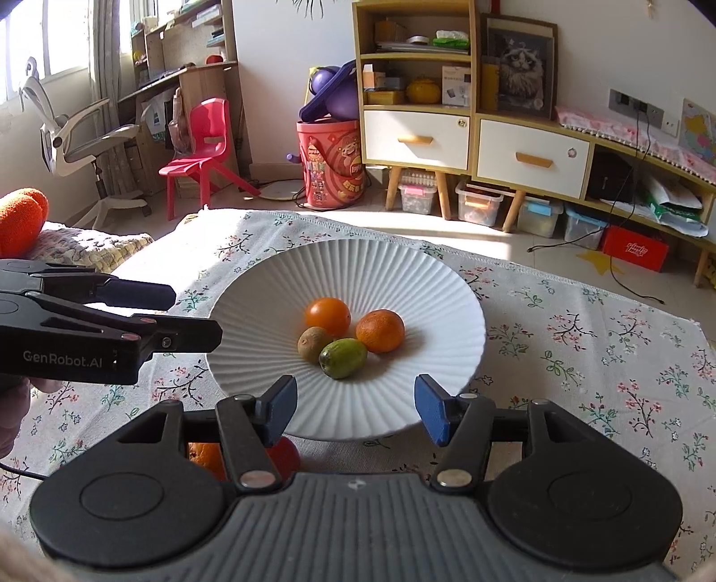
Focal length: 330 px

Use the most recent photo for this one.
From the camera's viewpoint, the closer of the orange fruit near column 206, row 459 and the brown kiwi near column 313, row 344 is the orange fruit.
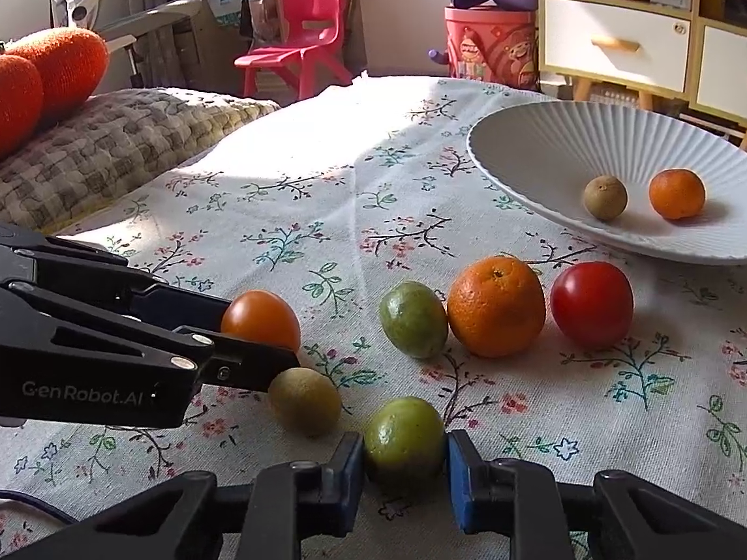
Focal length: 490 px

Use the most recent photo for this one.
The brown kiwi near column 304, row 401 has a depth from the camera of 6.6 inches.
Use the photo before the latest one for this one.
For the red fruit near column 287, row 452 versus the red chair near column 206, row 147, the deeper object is the red chair.
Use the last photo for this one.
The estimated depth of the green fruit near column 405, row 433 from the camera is 5.2 inches.
